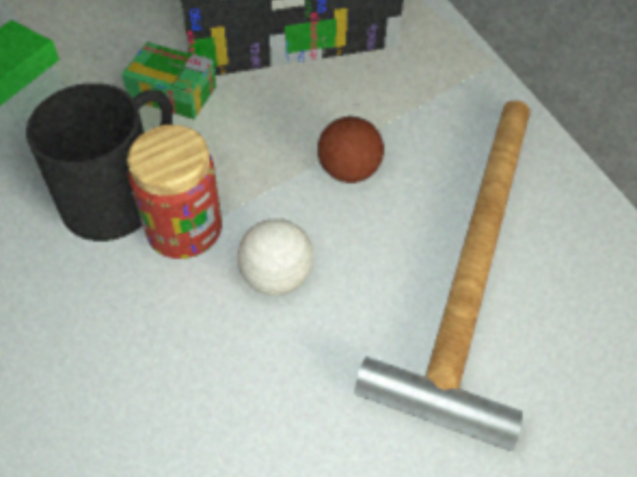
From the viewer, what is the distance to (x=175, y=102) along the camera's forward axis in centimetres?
67.1

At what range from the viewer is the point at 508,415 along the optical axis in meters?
0.51

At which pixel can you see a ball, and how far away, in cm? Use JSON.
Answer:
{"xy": [350, 150], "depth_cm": 60.1}

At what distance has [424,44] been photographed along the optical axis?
0.74 meters

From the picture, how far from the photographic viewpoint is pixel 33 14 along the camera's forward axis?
0.76 meters

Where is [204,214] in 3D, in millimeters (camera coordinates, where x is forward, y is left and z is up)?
(564, 85, 20)

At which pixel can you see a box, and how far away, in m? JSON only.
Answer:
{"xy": [171, 76], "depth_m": 0.663}

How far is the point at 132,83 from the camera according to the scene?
26.41 inches

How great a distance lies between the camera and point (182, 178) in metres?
0.52

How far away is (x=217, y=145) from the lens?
66.7cm

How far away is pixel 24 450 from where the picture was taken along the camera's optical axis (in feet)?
1.73

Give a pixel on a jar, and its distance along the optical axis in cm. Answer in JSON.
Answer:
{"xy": [175, 191], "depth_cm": 52.8}

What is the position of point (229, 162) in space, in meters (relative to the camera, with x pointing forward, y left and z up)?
(0.657, 0.078, 0.068)
